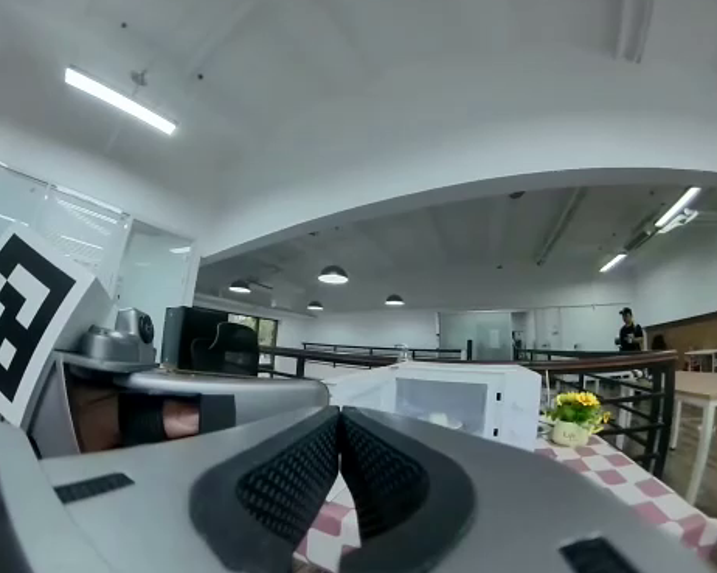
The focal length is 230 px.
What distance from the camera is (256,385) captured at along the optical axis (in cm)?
10.0

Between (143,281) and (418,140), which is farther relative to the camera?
(143,281)

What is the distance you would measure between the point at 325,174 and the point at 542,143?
1860 mm

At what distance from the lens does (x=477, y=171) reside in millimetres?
1462

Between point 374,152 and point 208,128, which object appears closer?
point 374,152

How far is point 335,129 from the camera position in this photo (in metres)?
2.30

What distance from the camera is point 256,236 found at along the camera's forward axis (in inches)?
96.95

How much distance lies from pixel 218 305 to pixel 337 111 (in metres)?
4.90

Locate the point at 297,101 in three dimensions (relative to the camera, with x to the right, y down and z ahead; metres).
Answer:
(-0.715, -2.269, 2.401)

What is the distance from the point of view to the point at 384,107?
2037mm

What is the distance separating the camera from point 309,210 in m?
2.15

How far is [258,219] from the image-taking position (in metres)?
2.56

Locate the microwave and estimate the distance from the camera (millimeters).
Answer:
(444,402), 715 millimeters

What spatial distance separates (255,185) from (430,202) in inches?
91.14

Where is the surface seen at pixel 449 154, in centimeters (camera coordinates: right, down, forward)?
(69.1, -99.6, 160.1)

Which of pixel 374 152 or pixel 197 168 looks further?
pixel 197 168

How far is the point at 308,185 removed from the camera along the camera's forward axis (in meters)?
2.28

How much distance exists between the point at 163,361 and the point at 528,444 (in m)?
2.18
